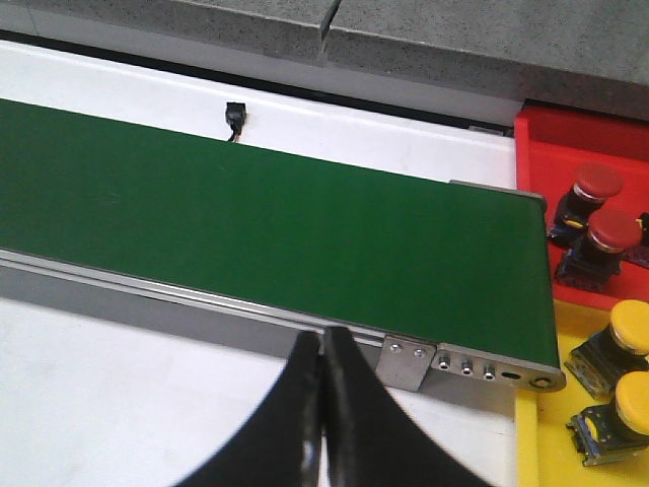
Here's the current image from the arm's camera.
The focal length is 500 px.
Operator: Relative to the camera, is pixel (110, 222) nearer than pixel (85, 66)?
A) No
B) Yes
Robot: B
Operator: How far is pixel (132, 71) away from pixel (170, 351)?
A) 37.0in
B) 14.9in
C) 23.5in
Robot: B
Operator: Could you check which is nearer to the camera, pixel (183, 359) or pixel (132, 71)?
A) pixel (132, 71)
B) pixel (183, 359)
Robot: B
